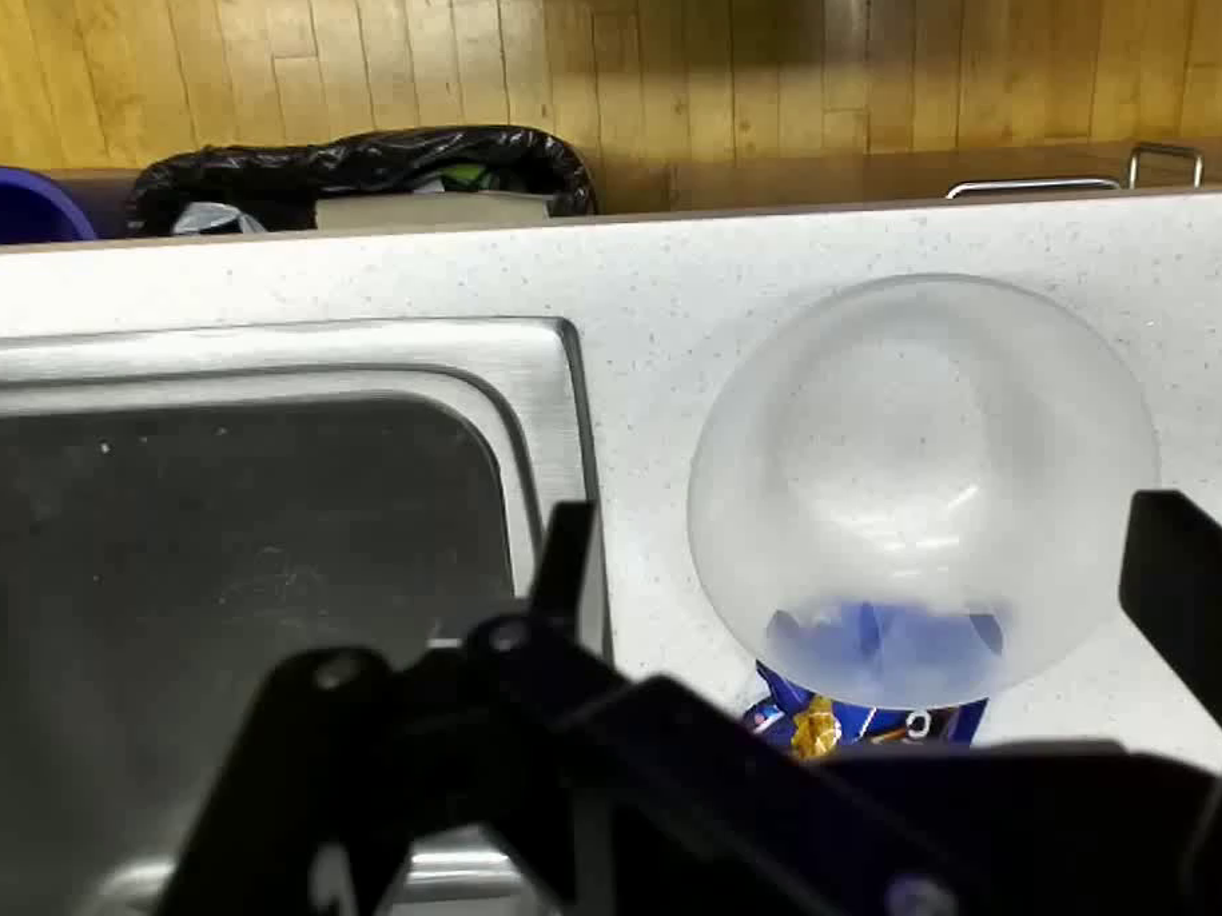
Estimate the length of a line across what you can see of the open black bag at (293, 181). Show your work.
True span: about 37.1 cm
Edges: (132, 190), (586, 167)
Span in pixels = sqrt((586 - 132)^2 + (190 - 167)^2) = 455 px
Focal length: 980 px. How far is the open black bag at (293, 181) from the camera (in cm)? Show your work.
Depth = focal length * true span / span in pixels = 980 * 37.1 / 455 = 79.9 cm
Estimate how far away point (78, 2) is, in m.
1.187
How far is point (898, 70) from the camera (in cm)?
124.0
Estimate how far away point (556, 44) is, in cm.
121.9
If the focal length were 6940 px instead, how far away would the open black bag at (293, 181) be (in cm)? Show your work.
Depth = focal length * true span / span in pixels = 6940 * 37.1 / 455 = 565.9 cm
